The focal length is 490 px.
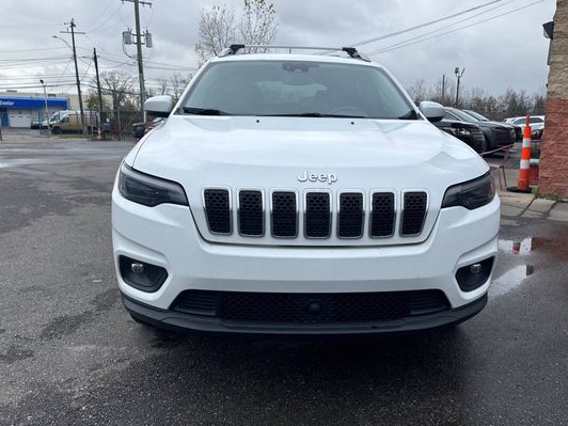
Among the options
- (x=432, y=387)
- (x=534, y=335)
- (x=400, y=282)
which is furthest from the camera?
(x=534, y=335)

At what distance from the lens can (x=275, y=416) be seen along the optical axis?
2300 mm

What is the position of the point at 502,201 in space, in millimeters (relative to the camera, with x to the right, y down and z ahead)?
(3605, -193, 7881)

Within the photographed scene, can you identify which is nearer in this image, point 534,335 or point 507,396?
point 507,396

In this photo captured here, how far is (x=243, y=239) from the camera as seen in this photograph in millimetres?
2181

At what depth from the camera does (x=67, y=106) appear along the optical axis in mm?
81687

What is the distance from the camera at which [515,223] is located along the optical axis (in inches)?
248

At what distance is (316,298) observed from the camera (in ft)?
7.08

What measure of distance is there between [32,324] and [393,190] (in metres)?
2.60

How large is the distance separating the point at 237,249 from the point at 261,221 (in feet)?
0.53

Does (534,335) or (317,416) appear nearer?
(317,416)

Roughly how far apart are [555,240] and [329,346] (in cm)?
383

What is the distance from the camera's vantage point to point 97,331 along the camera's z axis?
10.5ft

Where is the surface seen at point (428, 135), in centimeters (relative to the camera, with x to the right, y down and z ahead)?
(87, -47, 291)

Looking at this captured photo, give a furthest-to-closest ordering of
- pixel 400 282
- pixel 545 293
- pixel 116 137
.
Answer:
1. pixel 116 137
2. pixel 545 293
3. pixel 400 282

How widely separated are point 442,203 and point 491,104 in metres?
63.6

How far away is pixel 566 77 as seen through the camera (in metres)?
7.47

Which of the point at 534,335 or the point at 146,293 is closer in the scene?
the point at 146,293

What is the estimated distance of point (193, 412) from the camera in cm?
233

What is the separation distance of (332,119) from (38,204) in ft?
19.2

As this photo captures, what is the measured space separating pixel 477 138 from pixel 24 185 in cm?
1199

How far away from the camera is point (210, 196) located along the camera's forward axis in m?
2.18

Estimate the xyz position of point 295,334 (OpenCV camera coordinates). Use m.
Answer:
(0.05, 0.54, 2.15)
